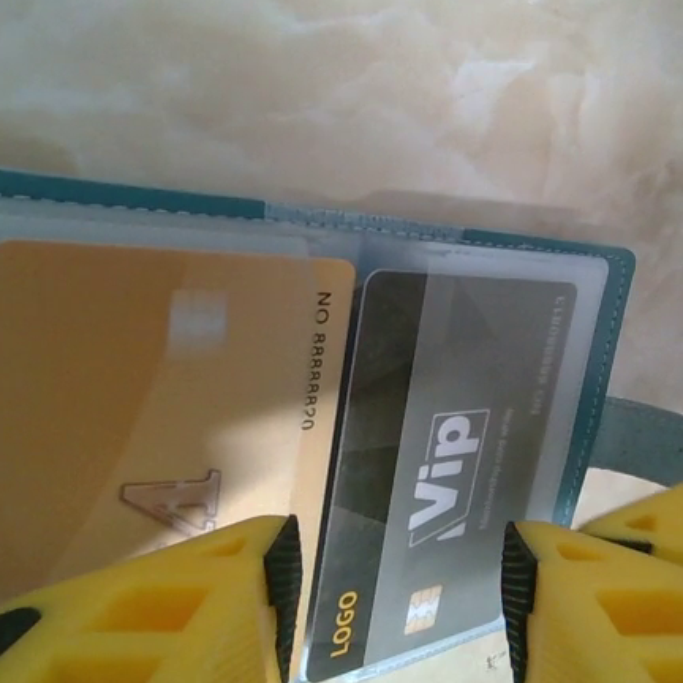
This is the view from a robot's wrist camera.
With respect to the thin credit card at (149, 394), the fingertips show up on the right side of the frame.
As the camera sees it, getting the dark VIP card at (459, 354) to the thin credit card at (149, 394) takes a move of 4.7 cm to the left, 0.4 cm down and 3.3 cm back.
